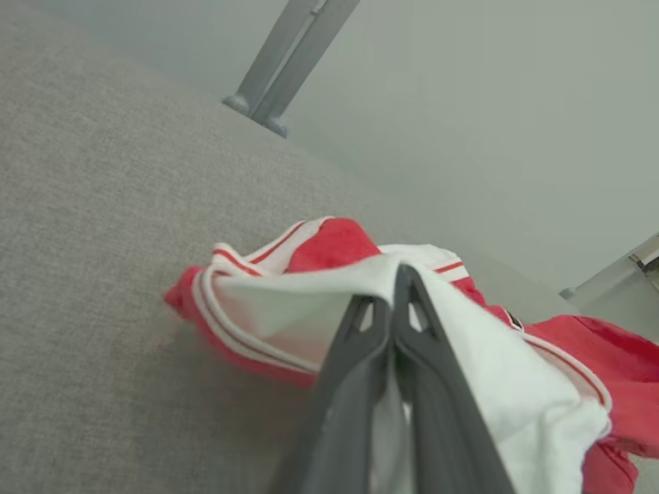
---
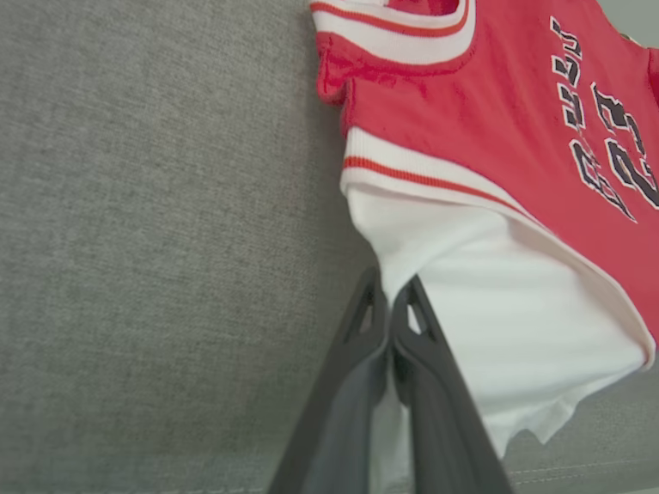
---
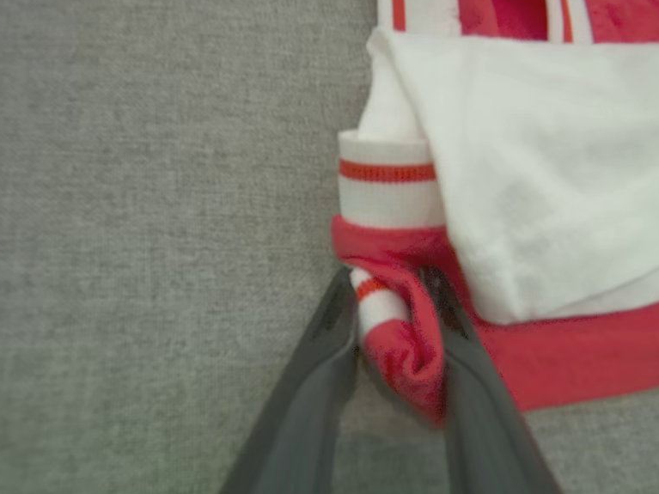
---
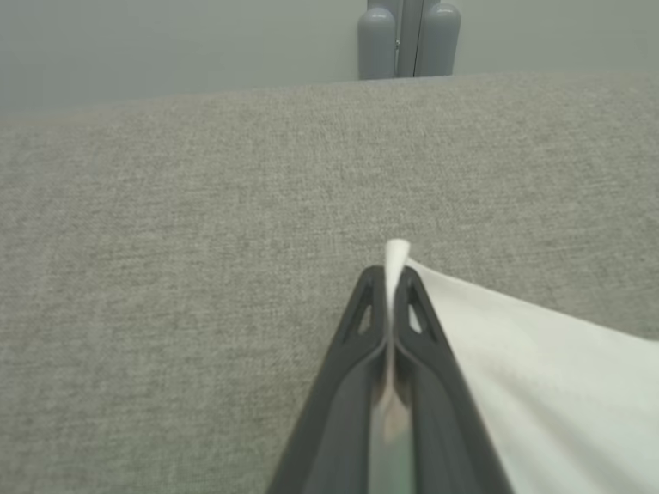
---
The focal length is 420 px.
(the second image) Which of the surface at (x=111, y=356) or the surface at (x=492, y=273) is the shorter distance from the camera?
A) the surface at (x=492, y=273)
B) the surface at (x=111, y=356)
B
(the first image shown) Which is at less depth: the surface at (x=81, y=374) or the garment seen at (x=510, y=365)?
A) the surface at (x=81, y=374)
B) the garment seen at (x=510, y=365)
B
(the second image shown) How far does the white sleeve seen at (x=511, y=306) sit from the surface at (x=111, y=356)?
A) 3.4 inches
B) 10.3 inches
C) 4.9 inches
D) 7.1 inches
C
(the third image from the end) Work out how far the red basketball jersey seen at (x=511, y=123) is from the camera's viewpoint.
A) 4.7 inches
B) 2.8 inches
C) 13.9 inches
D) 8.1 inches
D
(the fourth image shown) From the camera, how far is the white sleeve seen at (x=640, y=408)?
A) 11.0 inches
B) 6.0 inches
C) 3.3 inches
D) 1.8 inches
C
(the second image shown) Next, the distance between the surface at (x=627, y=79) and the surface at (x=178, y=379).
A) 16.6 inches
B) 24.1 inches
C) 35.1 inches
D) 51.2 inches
A
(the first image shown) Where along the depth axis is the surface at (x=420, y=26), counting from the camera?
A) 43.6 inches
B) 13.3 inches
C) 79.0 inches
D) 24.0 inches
D
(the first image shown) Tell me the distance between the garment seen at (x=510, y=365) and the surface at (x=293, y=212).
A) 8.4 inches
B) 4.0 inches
A
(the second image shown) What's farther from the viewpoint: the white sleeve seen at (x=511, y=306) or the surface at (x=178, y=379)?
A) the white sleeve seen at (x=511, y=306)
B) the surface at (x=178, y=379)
A
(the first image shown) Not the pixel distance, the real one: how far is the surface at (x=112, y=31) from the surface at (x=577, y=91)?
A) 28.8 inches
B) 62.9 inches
A
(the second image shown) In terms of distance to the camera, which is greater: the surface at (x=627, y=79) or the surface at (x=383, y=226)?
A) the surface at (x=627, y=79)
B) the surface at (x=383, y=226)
A
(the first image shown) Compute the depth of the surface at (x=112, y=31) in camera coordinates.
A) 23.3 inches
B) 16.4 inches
A
